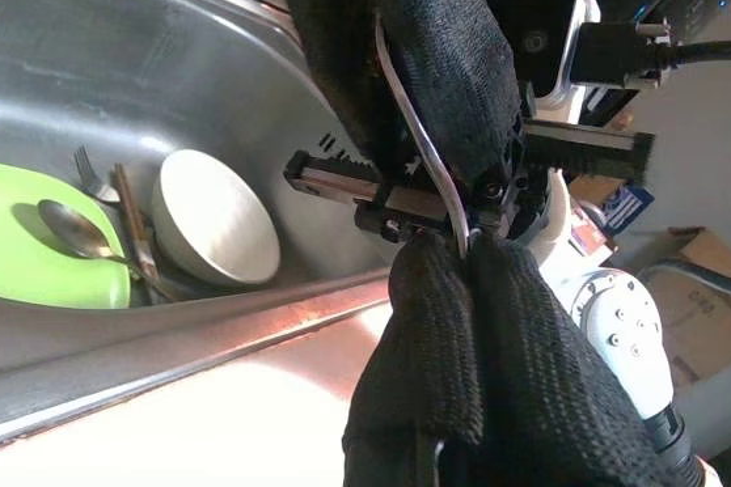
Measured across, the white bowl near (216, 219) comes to 15.5 centimetres.
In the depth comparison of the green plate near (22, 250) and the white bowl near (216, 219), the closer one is the green plate.
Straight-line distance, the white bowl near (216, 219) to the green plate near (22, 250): 19.6 centimetres.
